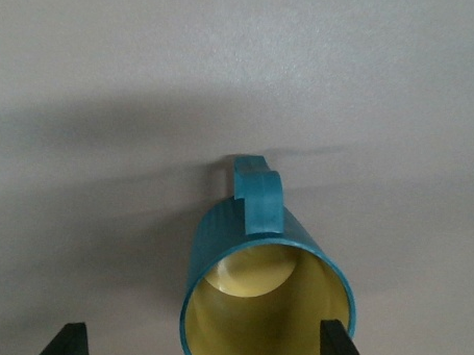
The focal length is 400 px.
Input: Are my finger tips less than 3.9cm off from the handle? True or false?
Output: false
